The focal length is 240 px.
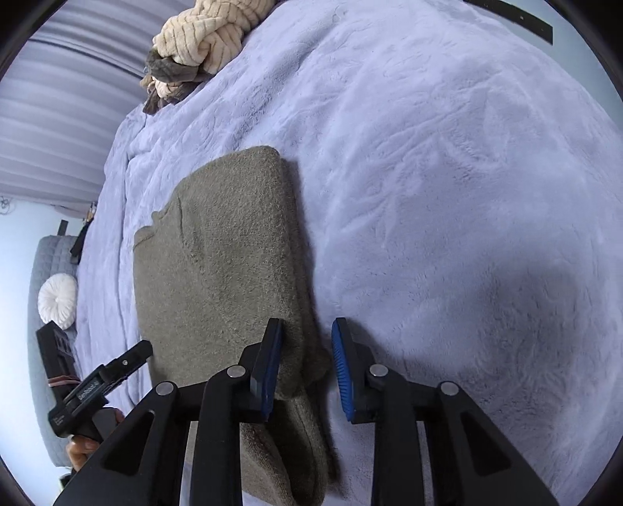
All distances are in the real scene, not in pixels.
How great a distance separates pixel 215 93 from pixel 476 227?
1.092ft

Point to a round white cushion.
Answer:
[58, 298]

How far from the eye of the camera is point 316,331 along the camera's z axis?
12.4 centimetres

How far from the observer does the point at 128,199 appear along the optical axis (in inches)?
16.48

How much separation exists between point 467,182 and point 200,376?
0.201 m

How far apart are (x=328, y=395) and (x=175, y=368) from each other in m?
0.138

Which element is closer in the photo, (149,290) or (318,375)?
(318,375)

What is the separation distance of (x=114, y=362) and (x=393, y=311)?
236 mm

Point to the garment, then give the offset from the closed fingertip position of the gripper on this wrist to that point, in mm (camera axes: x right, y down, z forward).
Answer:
(218, 264), offset (-59, -36, 17)

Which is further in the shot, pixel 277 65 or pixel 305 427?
pixel 277 65

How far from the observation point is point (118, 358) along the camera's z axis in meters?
0.162

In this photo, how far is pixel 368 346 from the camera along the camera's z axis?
95mm

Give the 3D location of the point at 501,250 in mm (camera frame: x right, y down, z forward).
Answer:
(75, -5, 71)

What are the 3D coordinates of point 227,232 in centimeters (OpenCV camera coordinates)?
(-5.0, -1.9, 14.1)

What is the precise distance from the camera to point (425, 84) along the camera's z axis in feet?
0.263

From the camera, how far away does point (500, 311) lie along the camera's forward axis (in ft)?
0.229

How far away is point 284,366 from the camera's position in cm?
11.1

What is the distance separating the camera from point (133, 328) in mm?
317

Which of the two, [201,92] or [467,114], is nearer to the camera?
[467,114]
